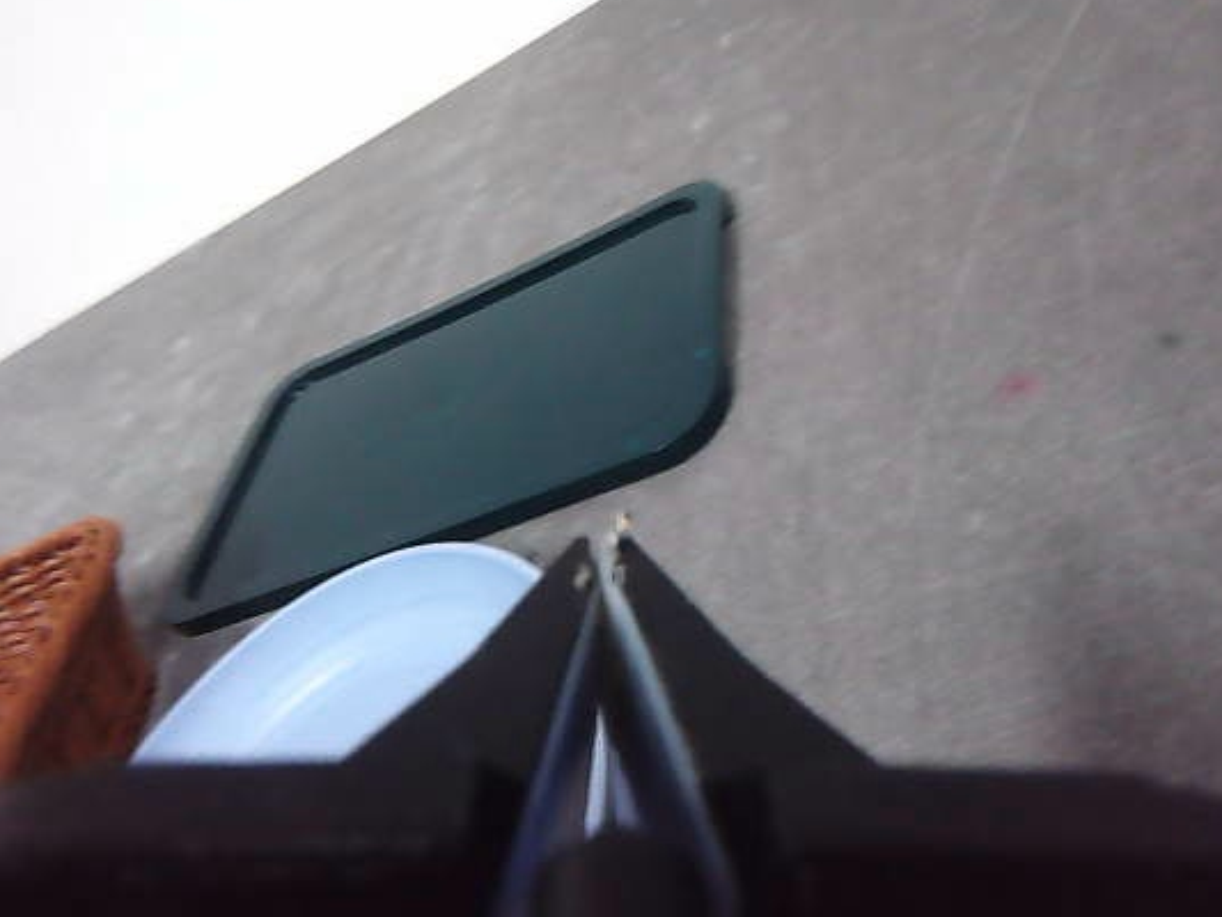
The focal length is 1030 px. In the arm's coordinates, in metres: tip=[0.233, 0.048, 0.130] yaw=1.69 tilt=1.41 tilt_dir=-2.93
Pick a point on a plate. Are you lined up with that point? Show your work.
Plate: at (345, 665)
Spot straight below the gripper: below the picture
Error right in the picture: about -0.165 m
Error up in the picture: about 0.153 m
Picture right, in the arm's axes = (cos(yaw), sin(yaw)) = (cos(1.69), sin(1.69)) = (-0.119, 0.993)
Picture up, in the arm's axes = (-sin(yaw), cos(yaw)) = (-0.993, -0.119)
Move = error right * picture right + error up * picture up = -0.165 * (-0.119, 0.993) + 0.153 * (-0.993, -0.119) = (-0.132, -0.182) m
Goal = tip + move = (0.233, 0.048) + (-0.132, -0.182) = (0.101, -0.134) m
Length of the move = sqrt((-0.132)^2 + (-0.182)^2) = 0.225 m
Lined up (within 0.02 m)? 0.225 >= 0.02, so no
